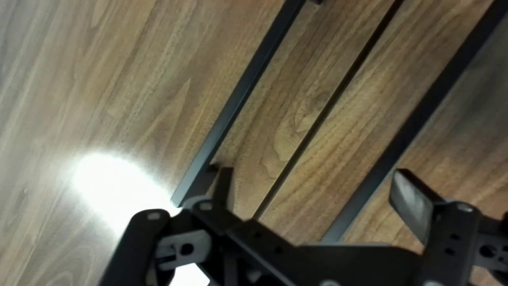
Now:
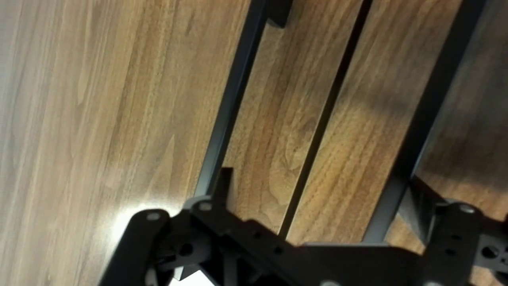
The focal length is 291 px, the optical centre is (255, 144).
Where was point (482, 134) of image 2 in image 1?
[461, 132]
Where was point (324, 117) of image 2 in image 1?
[337, 92]
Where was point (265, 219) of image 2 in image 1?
[263, 170]
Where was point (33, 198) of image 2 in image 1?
[20, 110]
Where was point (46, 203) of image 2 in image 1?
[35, 118]
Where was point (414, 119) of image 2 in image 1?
[418, 106]
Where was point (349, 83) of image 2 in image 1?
[367, 67]
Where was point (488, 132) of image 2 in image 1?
[466, 132]
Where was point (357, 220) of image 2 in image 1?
[344, 184]
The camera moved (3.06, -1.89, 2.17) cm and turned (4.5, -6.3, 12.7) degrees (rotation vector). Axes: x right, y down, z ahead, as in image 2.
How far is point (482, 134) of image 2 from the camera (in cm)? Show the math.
Same point in image 1: (461, 132)
Lens distortion: small
Without the rotation = (461, 132) rotated by (-4.5, 6.3, -12.7) degrees = (505, 102)
Shift in y = 102 - 134 = -32 px
Pixels from centre = 102 - 144 = -42 px
Depth = (focal length · move down - pixels from centre · move ahead) / shift = (291 · (-1.89) - (-42) · 2.17) / (-32) = (-549.99 - (-91.14)) / (-32) = -458.85 / (-32) = 14.3 cm
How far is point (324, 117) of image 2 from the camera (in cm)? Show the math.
Same point in image 1: (337, 92)
Lens distortion: small
Without the rotation = (337, 92) rotated by (-4.5, 6.3, -12.7) degrees = (360, 93)
Shift in x = 360 - 324 = 36 px
Pixels from centre = 360 - 255 = 105 px
Depth = (focal length · move right - pixels from centre · move ahead) / shift = (291 · 3.06 - 105 · 2.17) / 36 = (890.46 - 227.85) / 36 = 662.61 / 36 = 18.4 cm
